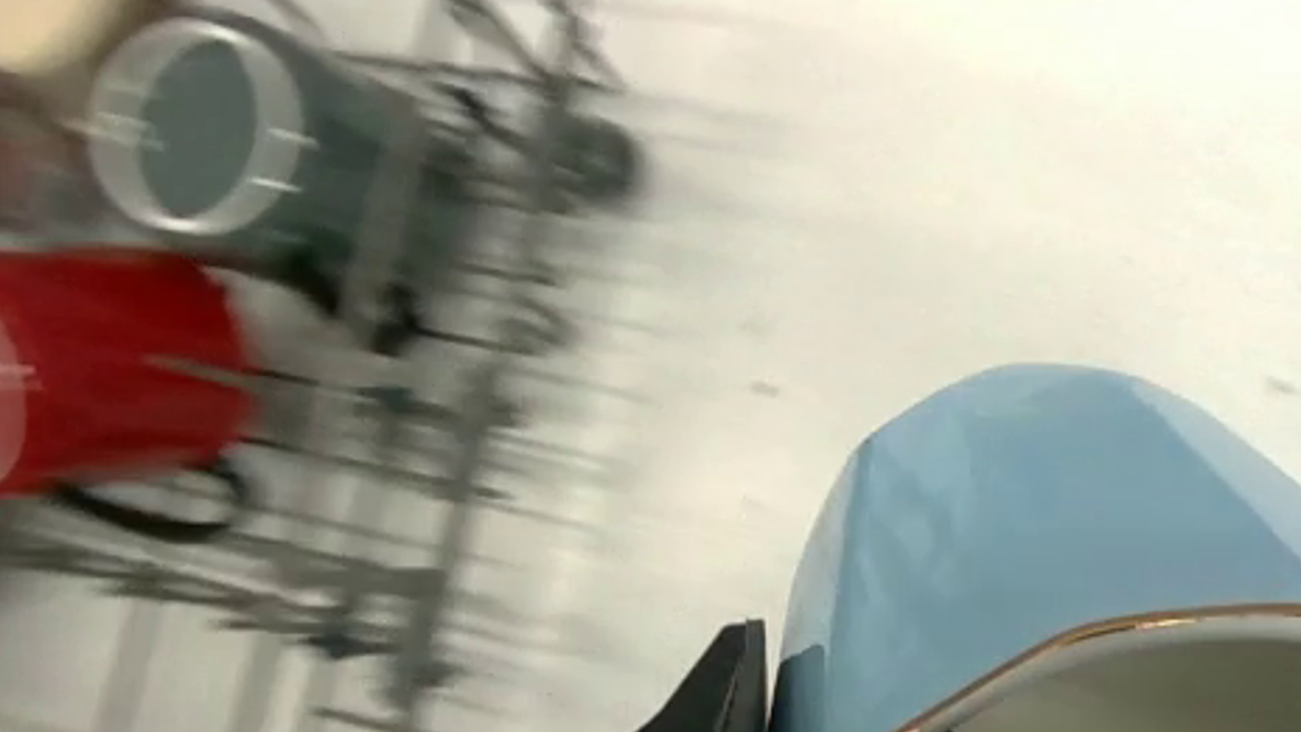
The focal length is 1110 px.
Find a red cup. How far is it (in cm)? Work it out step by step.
Location: (71, 366)
Edge pixels: (67, 251), (76, 484)
Apparent size = sqrt((76 - 67)**2 + (484 - 251)**2) = 233 px
Real size ~ 7.7 cm
Depth = focal length * real size / apparent size = 1110 * 7.7 / 233 = 36.7 cm
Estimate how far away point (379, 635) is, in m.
0.452
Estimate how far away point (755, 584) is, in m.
0.436
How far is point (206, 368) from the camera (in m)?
0.388
